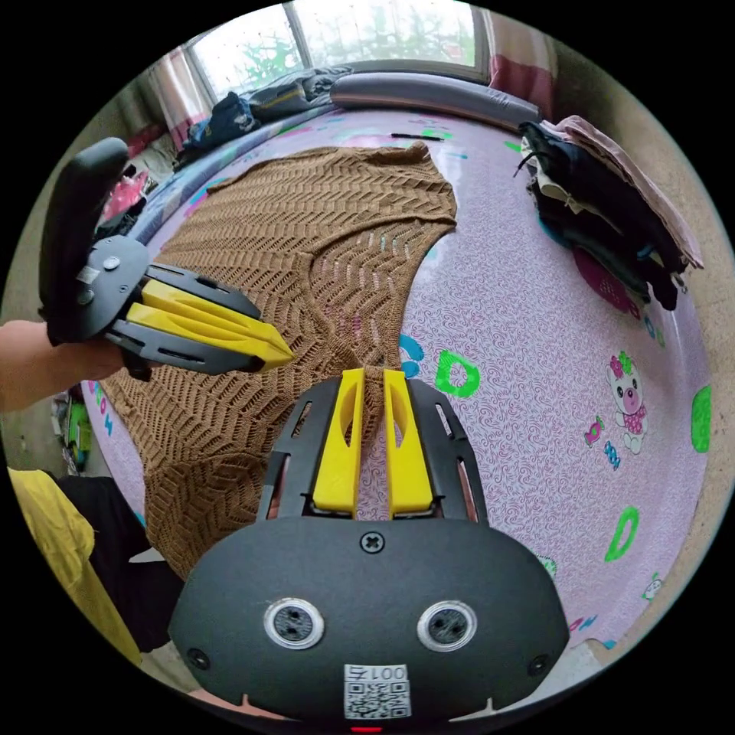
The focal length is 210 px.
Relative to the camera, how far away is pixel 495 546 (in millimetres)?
39

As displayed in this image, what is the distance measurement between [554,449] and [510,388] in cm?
7.2

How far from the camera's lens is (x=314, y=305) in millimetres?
195

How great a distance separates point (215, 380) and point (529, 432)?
0.294 m

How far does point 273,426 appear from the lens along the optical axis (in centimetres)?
16.7

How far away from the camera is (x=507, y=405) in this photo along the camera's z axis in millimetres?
156

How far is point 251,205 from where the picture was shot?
26.9 cm

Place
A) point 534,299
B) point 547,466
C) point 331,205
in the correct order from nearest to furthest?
point 547,466 < point 534,299 < point 331,205

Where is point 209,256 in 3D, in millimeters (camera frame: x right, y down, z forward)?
(-242, -179, 242)

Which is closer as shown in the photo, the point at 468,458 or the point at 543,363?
the point at 468,458

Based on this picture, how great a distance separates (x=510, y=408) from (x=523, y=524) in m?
0.103

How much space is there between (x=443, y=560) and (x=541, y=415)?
173 millimetres

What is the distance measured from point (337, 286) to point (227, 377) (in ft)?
0.458

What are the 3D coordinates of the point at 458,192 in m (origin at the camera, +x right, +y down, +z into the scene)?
(0.133, -0.272, 0.236)

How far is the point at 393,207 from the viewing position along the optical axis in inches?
8.88

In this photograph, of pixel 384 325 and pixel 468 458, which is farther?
pixel 384 325

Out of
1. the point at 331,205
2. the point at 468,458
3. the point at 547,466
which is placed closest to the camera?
the point at 468,458

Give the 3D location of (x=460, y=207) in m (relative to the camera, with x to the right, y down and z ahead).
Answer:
(0.125, -0.227, 0.225)

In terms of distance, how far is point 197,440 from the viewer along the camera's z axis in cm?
16.7

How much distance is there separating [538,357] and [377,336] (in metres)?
0.153

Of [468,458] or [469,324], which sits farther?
[469,324]

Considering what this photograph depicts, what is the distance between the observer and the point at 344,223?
0.726 ft

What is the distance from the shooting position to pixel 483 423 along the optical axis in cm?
15.4
